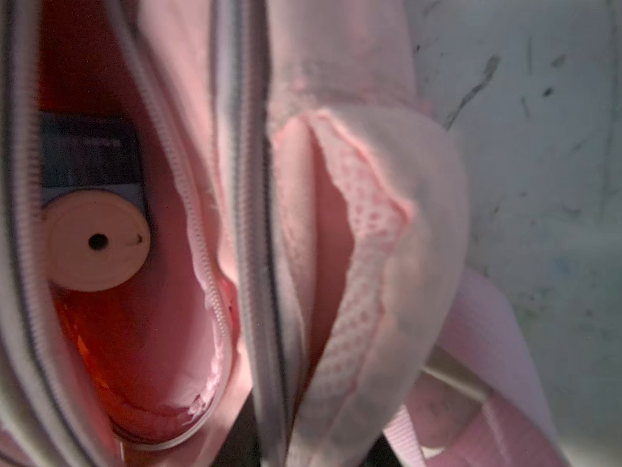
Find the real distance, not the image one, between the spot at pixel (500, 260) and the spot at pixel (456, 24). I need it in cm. Just about 7.2 centimeters.
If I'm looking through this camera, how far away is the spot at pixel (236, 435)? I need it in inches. That's 2.6 inches.
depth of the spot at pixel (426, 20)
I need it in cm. About 9.1 centimeters.
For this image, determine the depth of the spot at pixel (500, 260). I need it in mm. Its depth is about 87 millimeters.
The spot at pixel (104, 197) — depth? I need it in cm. It's roughly 10.1 centimeters from the lens.
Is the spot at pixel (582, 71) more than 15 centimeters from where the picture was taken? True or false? False
